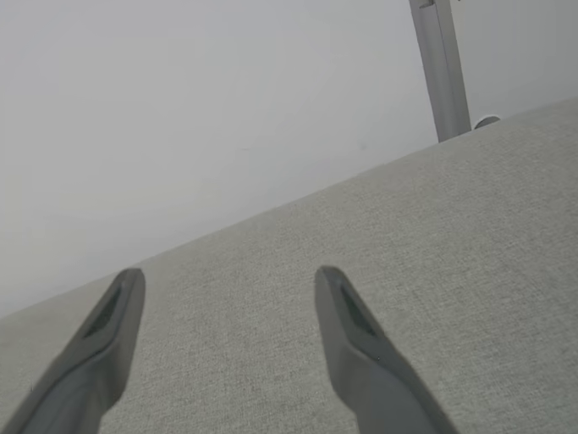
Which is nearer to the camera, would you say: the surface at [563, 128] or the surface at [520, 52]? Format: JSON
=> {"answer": "surface at [563, 128]"}
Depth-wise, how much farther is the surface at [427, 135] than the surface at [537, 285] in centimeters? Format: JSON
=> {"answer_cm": 34.3}
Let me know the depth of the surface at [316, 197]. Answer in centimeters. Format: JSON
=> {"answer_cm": 42.5}
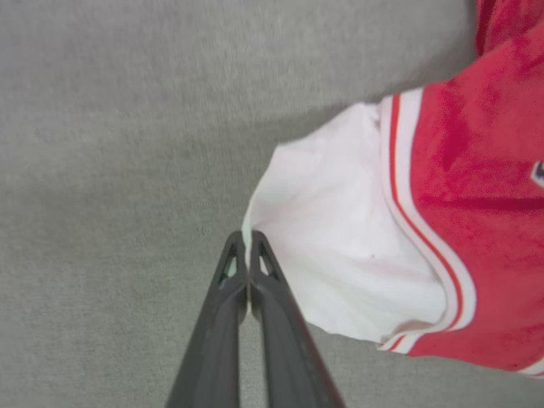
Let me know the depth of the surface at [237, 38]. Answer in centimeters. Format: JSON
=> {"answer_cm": 16.3}
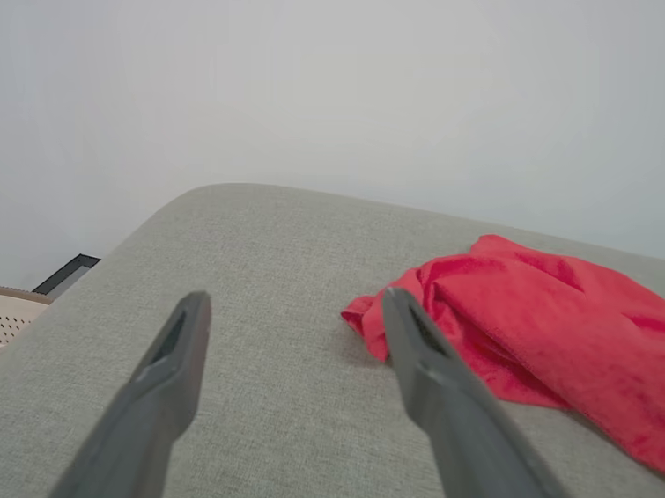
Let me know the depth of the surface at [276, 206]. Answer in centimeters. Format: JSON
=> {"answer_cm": 45.6}
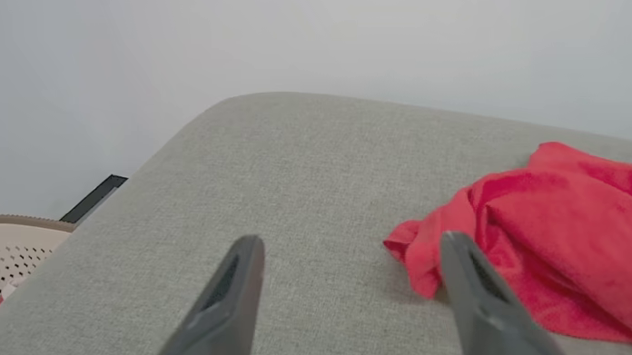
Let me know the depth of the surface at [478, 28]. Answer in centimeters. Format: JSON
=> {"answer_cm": 49.8}
